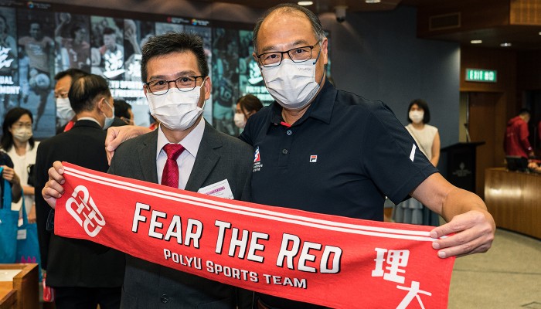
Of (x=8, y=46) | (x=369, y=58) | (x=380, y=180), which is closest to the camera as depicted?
(x=380, y=180)

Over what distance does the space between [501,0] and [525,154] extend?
4154mm

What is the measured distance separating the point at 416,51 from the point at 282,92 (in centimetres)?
896

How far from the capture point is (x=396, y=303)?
1.62 metres

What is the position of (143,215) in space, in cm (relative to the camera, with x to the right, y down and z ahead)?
(-46, 22, 195)

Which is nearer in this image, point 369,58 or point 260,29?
point 260,29

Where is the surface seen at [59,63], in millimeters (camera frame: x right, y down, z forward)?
(-2530, -1087, 6434)

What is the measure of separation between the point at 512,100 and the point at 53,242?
13456mm

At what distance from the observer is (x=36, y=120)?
247 inches

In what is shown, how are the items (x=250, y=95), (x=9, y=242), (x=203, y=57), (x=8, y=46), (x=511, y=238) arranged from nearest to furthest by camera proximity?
(x=203, y=57) < (x=9, y=242) < (x=250, y=95) < (x=8, y=46) < (x=511, y=238)

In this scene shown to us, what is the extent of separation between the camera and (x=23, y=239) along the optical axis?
12.5ft

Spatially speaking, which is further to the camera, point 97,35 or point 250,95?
point 97,35

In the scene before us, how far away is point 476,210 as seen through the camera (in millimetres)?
1432

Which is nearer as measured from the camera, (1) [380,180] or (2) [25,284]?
(1) [380,180]

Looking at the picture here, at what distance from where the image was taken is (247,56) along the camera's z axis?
311 inches

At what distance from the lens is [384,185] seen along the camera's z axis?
5.72ft

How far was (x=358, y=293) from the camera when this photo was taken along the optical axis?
1.67 metres

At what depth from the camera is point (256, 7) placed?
8195 millimetres

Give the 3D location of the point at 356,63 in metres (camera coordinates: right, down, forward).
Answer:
(1.51, -1.60, 9.45)

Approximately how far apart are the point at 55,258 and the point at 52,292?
611 millimetres

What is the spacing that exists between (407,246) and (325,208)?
30cm

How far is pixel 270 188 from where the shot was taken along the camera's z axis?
1.83 meters

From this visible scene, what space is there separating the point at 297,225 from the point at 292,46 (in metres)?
0.63
